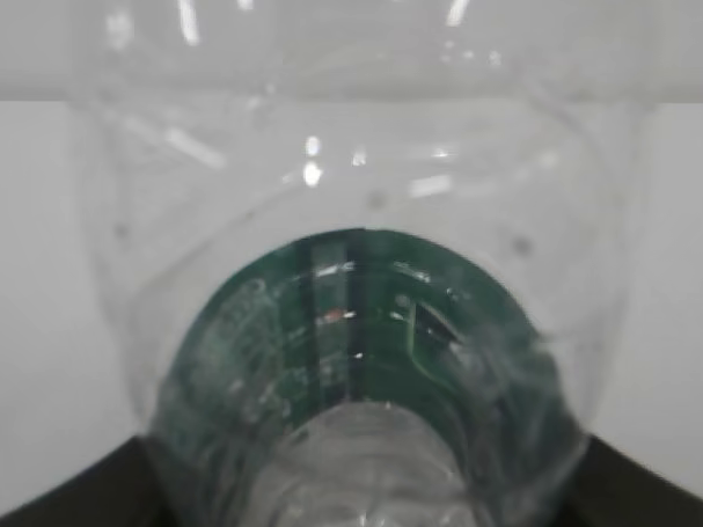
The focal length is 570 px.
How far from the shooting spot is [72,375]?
187 millimetres

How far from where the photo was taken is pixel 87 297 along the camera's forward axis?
0.718 ft

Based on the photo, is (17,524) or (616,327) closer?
(17,524)

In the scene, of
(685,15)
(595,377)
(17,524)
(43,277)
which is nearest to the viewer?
(17,524)

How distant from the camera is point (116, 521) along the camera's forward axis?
6.4 cm

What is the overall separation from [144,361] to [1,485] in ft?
0.166

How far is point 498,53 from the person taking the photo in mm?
338

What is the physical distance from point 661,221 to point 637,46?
14.4 centimetres

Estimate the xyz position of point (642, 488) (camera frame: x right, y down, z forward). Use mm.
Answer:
(35, 27, 70)

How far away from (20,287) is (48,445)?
8.3 centimetres

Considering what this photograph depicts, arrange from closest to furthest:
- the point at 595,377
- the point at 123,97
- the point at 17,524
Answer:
the point at 17,524, the point at 595,377, the point at 123,97

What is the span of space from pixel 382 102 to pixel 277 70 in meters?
0.070

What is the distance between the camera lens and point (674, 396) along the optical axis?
0.163 m

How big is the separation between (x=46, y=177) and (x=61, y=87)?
118mm

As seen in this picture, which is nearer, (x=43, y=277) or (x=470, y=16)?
(x=43, y=277)

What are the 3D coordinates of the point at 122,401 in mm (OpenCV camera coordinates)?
(-70, 42, 178)

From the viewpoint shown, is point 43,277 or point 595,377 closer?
point 595,377

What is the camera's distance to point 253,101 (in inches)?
14.52

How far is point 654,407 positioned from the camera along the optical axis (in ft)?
0.529

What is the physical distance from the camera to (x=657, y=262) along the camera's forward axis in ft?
0.689

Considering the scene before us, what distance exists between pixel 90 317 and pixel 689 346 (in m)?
0.202

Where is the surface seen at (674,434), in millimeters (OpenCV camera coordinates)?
(87, 46, 154)

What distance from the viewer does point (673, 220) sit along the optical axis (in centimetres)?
22.9
